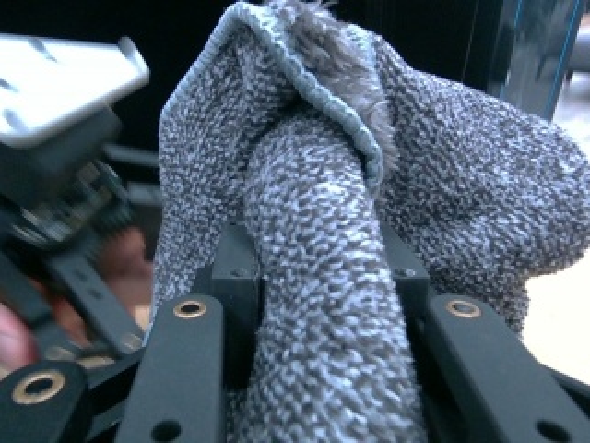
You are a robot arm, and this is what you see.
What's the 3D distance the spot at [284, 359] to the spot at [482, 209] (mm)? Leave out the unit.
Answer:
66
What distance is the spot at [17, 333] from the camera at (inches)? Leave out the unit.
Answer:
5.3
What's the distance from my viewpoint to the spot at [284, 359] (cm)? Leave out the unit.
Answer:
6.6
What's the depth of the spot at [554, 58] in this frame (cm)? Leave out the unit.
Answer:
155.7
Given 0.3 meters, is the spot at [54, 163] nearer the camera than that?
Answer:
Yes.
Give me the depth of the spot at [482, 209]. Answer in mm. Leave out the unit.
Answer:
103
